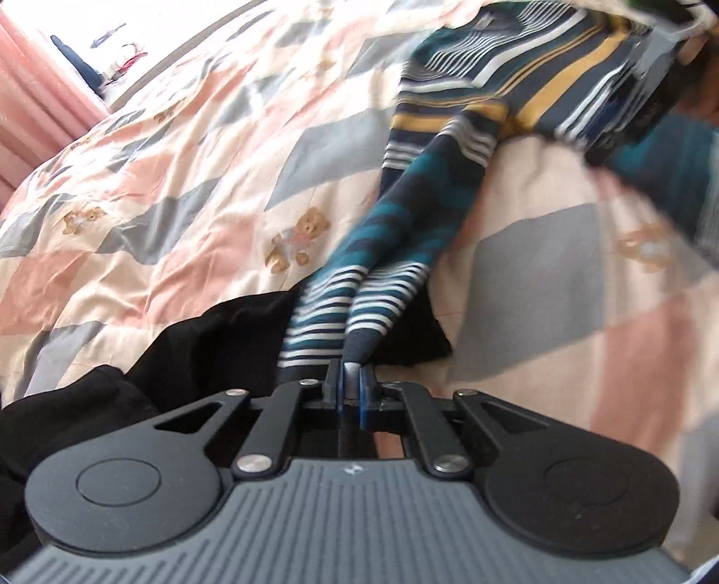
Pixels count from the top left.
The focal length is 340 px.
How far does the camera sit from the spot at pixel [517, 179]? Tell me briefly.
The depth is 324 mm.
Could you tell me how far apart the spot at pixel [337, 47] and the spot at pixel [241, 276] really are? Tell me briefly.
My estimate is 501 mm.
What is the distance between the camera and the spot at pixel [176, 528]? Tell me briefly.
Approximately 38 mm.
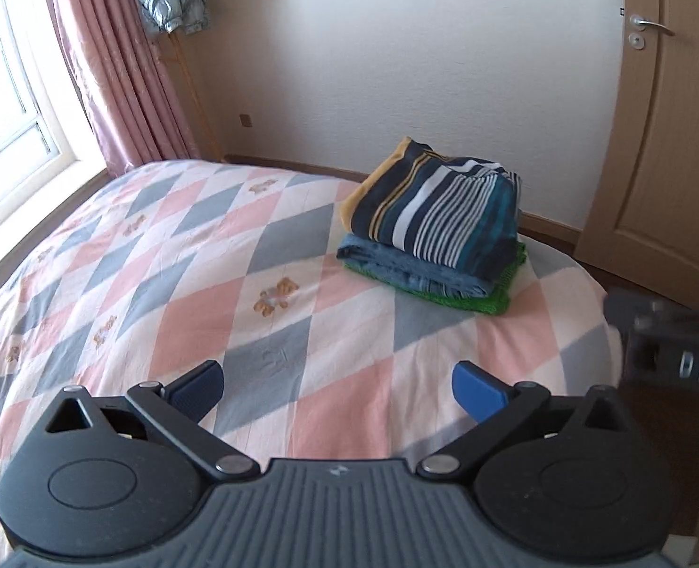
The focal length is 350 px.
How far does the camera sit from the spot at pixel [193, 425]? Tell me briefly.
The depth is 74 mm.
Could you tell me how far apart the spot at pixel [415, 540] and the spot at pixel [491, 89] really are? Tell me briefly.
My estimate is 1454 mm.
What is the distance between the camera and the spot at pixel [569, 224]? Tell me briefly.
Approximately 1328 mm.
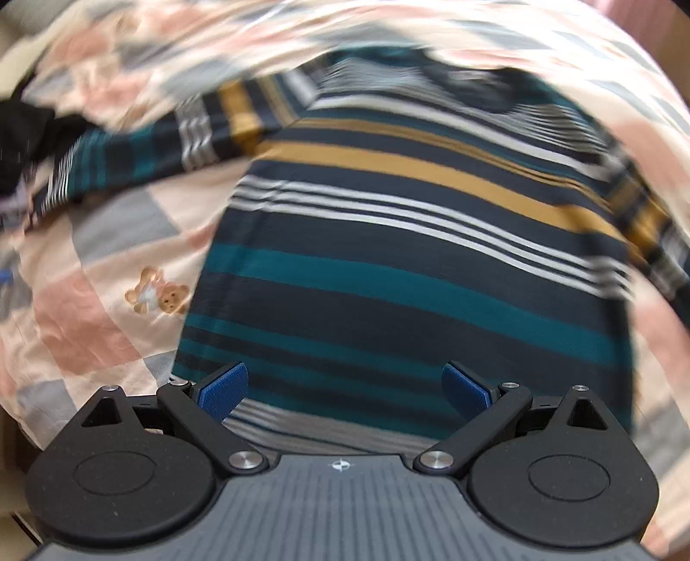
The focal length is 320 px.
How far does the camera sit from the spot at pixel [431, 103]? Tell me briefly.
The depth is 332 mm.
Could you tell me how far apart the spot at pixel [79, 417] and the spot at pixel [418, 181] really are? Tell me briefly.
My estimate is 310 mm.
What is the distance between the camera and the spot at pixel [236, 56]? Tell me briefly.
Approximately 416 mm.
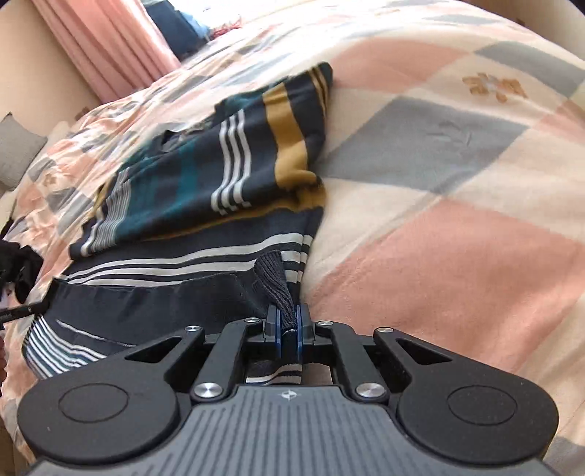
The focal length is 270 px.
How far does the camera sit from the spot at pixel [162, 95]? Tell me briefly.
The depth is 742 mm.
Could you tell me how far apart the spot at pixel [248, 70] and the spot at pixel [162, 95] really are? Tell me briefly.
My estimate is 398 mm.
What is the distance between the camera and the spot at pixel [486, 308]? Tell me briefly.
Approximately 126 mm.
